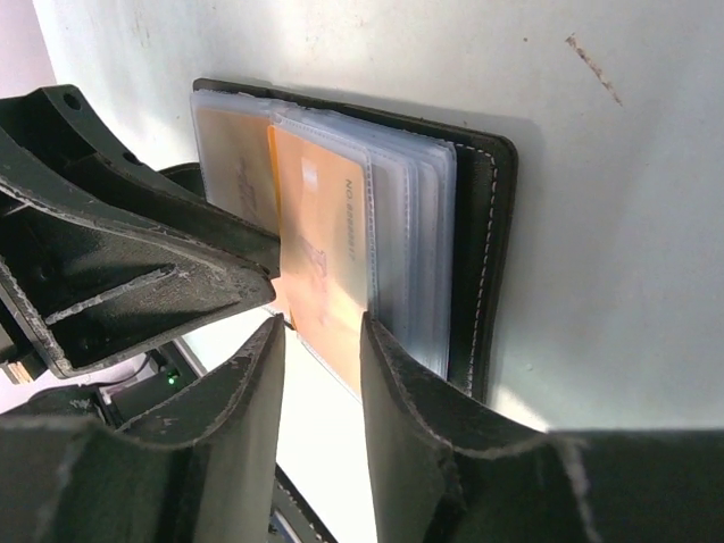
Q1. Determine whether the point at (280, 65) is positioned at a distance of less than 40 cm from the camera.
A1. Yes

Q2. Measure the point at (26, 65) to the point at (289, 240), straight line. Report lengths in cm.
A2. 48.3

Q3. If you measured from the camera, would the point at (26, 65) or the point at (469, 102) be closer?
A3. point at (469, 102)

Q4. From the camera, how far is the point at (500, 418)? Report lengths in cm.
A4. 7.7

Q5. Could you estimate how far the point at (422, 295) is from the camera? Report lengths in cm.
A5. 12.9

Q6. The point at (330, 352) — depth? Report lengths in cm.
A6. 18.4

